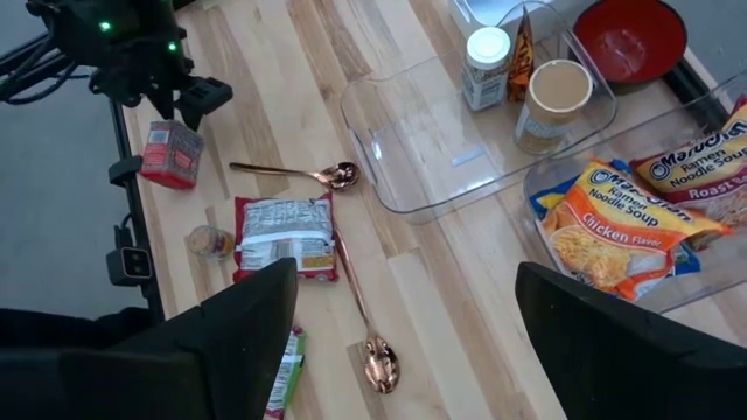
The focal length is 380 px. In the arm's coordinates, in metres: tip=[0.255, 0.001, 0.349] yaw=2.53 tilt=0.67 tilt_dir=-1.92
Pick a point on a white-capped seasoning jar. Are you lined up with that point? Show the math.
White-capped seasoning jar: at (488, 42)
Spot straight below the gripper: (444, 310)
Error right in the image ≈ 0.064 m
Error up in the image ≈ 0.273 m
Image right, in the arm's axes = (cos(yaw), sin(yaw)) = (cos(2.53), sin(2.53)) = (-0.819, 0.574)
Image up, in the arm's axes = (-sin(yaw), cos(yaw)) = (-0.574, -0.819)
Move = error right * image right + error up * image up = 0.064 * (-0.819, 0.574) + 0.273 * (-0.574, -0.819) = (-0.209, -0.187) m
Goal = tip + move = (0.255, 0.001) + (-0.209, -0.187) = (0.046, -0.186) m
Length of the move = sqrt((-0.209)^2 + (-0.187)^2) = 0.280 m
Lined up (within 0.02 m)? 0.280 >= 0.02, so no
